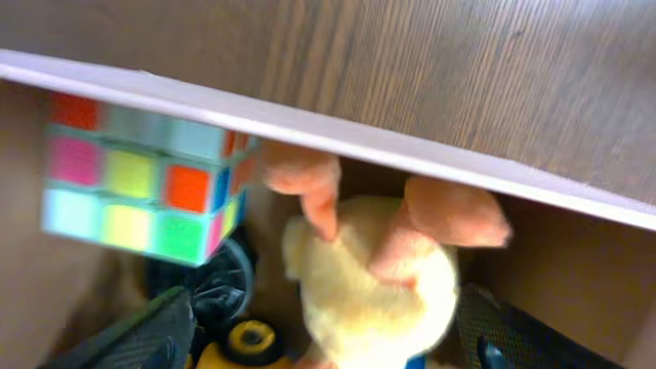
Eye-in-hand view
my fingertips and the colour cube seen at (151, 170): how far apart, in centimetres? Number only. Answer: 7.3
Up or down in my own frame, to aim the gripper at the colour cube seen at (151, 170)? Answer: up
